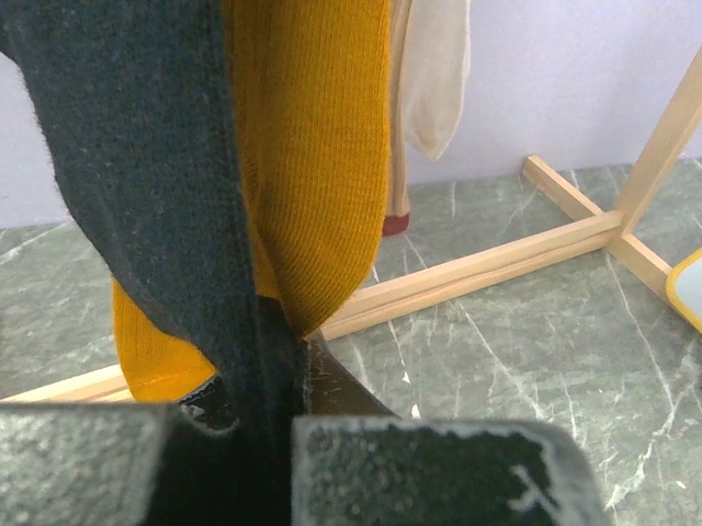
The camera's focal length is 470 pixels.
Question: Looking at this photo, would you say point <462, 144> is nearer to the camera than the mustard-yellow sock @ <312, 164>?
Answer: No

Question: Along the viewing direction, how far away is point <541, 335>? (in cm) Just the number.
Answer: 42.1

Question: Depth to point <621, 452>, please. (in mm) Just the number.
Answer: 351

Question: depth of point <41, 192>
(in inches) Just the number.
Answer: 19.1

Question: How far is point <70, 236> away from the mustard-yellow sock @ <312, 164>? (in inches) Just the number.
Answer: 19.6

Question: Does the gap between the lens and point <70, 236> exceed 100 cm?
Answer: No

